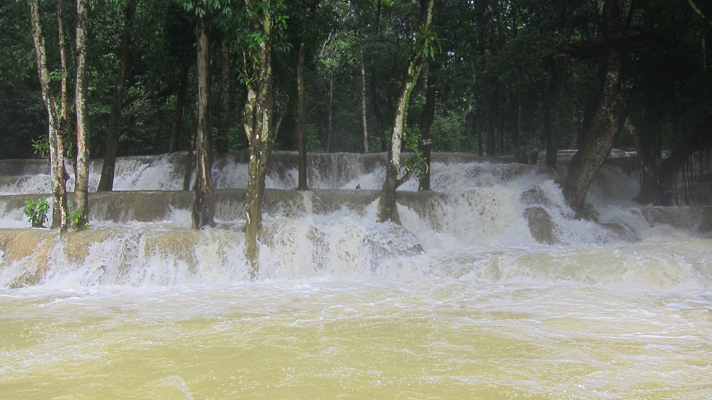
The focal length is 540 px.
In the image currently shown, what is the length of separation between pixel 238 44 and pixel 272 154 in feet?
19.8

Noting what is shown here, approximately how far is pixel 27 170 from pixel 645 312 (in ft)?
54.2

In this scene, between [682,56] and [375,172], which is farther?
[375,172]

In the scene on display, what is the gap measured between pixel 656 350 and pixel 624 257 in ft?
13.0

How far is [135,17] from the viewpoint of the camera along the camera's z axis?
11523 millimetres

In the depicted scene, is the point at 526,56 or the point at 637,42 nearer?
the point at 637,42

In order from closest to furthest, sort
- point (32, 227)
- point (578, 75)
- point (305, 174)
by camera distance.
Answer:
point (32, 227) < point (305, 174) < point (578, 75)

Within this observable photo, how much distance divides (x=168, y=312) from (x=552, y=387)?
4310 millimetres

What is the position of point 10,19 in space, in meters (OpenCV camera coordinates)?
(-7.06, -3.70, 11.07)

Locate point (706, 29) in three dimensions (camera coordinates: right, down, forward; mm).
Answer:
(6879, -3348, 10641)

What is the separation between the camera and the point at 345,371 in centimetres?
410

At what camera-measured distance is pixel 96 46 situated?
1159 centimetres

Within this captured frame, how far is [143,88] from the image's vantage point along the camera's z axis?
1482 cm

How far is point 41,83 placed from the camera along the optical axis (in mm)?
8617

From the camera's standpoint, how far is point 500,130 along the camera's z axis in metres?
19.8

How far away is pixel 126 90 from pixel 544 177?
1313 centimetres

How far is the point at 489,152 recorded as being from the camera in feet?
58.2

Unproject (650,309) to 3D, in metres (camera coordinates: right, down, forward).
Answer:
(3.39, 1.26, 6.23)

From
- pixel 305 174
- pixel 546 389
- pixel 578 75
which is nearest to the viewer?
pixel 546 389

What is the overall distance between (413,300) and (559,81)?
932 cm

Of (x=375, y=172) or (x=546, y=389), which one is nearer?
(x=546, y=389)

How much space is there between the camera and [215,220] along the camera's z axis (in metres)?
10.5

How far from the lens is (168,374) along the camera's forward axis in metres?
4.03
